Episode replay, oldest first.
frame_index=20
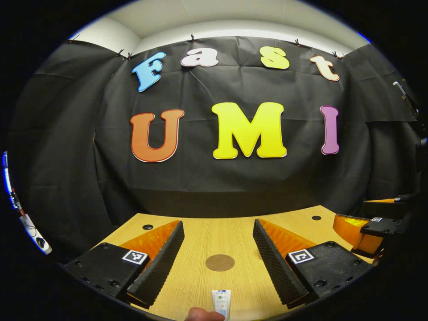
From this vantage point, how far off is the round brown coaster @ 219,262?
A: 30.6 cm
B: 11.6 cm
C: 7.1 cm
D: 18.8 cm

A: 30.6 cm

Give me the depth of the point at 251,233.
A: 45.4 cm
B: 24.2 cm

A: 45.4 cm

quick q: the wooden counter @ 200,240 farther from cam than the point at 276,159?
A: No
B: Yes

A: No

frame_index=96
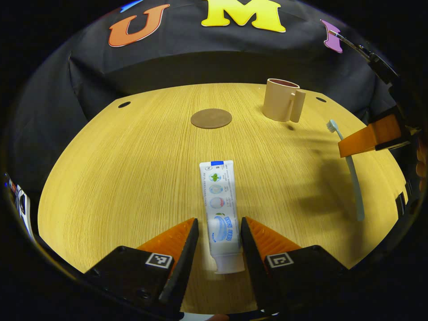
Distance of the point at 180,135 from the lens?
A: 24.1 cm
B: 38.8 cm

A: 24.1 cm

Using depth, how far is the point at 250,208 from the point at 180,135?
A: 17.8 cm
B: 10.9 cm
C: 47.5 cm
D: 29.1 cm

A: 17.8 cm

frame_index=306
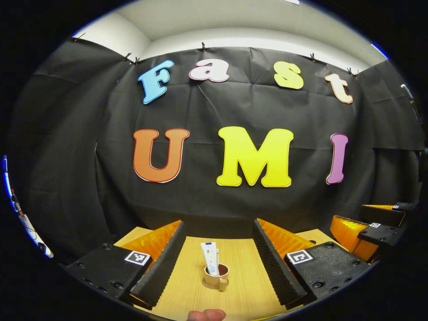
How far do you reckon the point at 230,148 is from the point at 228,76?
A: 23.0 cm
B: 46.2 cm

B: 46.2 cm

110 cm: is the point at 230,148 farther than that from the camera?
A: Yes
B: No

B: No

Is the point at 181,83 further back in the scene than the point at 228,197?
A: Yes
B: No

A: Yes

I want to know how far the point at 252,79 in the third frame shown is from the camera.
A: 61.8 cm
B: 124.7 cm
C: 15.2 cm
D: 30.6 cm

A: 61.8 cm

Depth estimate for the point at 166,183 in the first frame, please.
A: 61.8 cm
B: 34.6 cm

A: 61.8 cm

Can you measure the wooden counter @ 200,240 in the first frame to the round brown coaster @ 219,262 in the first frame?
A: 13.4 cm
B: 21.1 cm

A: 13.4 cm

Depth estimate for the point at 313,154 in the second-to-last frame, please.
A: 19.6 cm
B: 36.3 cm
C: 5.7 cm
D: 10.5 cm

A: 19.6 cm

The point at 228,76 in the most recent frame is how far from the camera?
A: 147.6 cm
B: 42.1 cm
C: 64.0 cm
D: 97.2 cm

C: 64.0 cm

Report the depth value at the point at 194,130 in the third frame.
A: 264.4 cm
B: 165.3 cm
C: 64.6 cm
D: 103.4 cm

C: 64.6 cm

